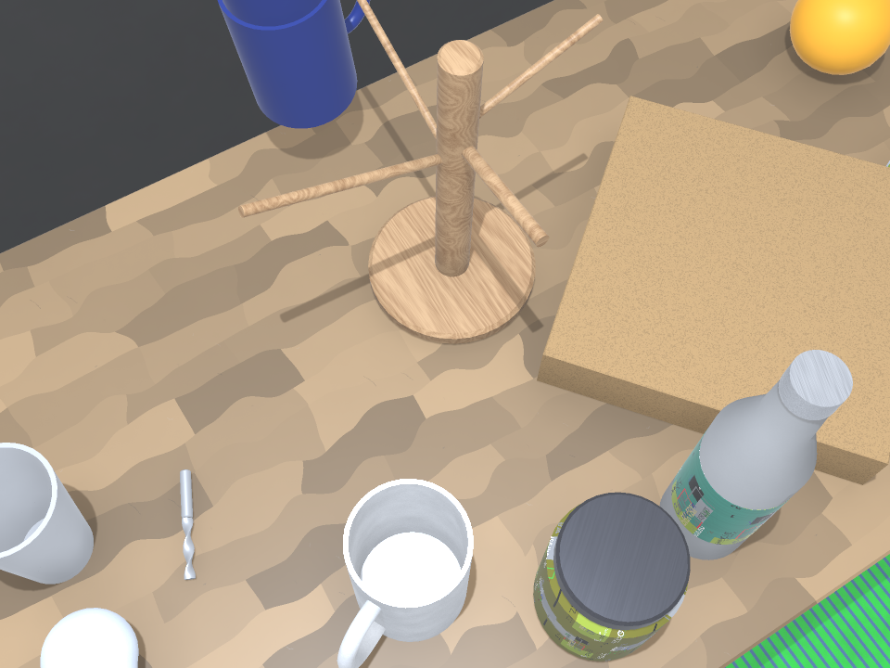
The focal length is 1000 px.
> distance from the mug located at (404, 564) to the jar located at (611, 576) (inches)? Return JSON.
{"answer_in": 6}
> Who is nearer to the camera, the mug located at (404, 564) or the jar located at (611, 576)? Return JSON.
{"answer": "jar"}
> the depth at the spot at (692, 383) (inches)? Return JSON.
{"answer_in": 27}
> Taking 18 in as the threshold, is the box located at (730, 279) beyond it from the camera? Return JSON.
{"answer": true}
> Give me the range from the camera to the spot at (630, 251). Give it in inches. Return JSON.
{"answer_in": 29}
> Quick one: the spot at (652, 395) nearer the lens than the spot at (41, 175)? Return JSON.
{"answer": true}
